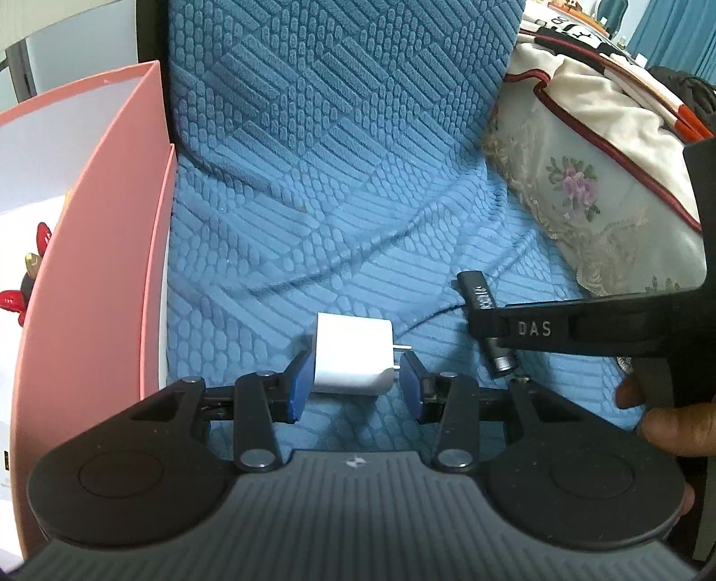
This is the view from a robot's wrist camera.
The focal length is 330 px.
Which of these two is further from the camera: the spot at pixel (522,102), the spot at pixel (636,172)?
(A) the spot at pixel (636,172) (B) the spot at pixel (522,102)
(B)

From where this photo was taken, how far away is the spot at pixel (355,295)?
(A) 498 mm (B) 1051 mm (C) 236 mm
(C)

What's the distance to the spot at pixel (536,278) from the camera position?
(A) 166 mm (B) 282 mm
(B)

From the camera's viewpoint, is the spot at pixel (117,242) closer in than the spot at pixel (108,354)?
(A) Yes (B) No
(B)

